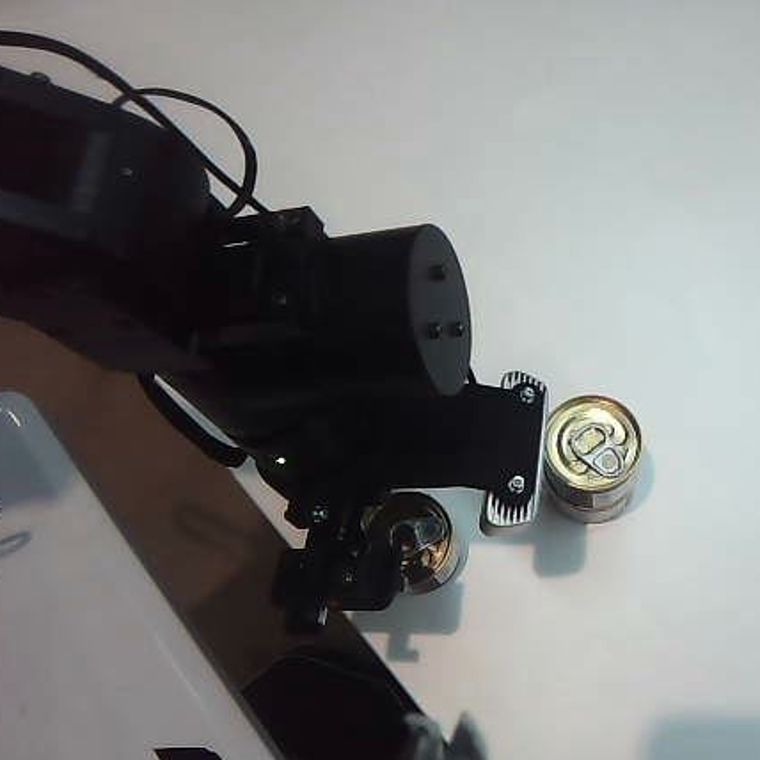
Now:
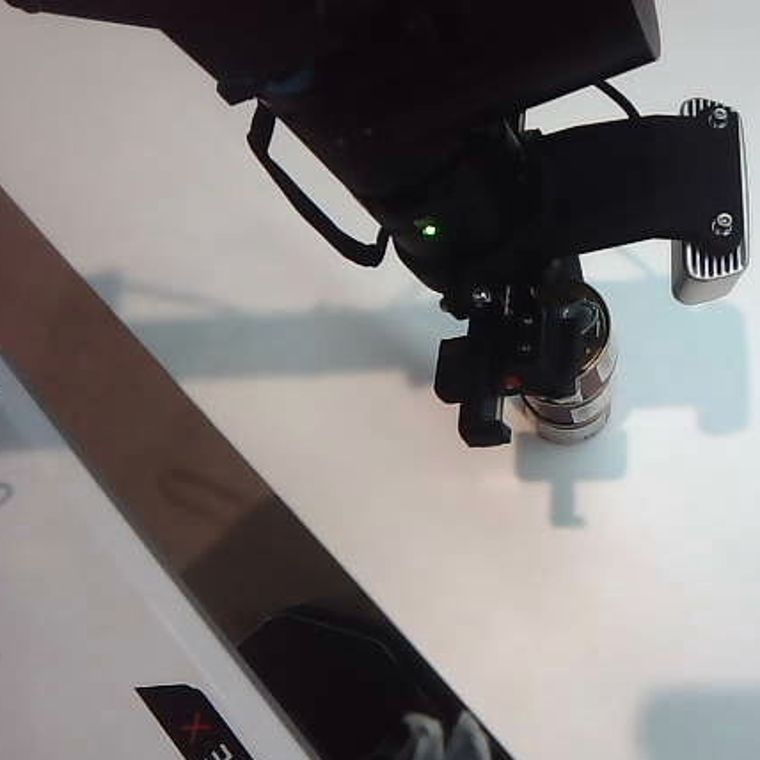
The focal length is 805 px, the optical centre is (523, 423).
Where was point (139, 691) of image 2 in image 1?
[157, 752]
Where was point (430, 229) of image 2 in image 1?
moved
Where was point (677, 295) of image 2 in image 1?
moved
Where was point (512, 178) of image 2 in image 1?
moved
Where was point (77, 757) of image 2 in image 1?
out of view
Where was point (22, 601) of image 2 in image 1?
[47, 655]
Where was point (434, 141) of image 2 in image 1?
moved
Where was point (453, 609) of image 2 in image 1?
[468, 683]
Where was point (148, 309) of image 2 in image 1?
hidden
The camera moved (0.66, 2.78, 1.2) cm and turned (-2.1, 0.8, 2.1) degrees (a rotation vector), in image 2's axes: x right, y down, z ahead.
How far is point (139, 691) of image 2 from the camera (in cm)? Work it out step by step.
Same point in image 1: (157, 752)
Lens distortion: small
Corrected for the turn = (157, 752) rotated by (2.1, -0.8, -2.1) degrees = (160, 733)
Parallax in y = 733 - 691 = 42 px
Pixels from centre = 733 - 423 = 310 px
Depth = (focal length · move down - pixels from centre · move ahead) / parallax = (805 · 2.78 - 310 · 1.2) / 42 = (2237.9 - 372) / 42 = 1865.9 / 42 = 44.4 cm
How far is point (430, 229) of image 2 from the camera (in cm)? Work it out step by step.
Same point in image 1: it moved, so can't triangulate
Depth ≈ 27.3 cm
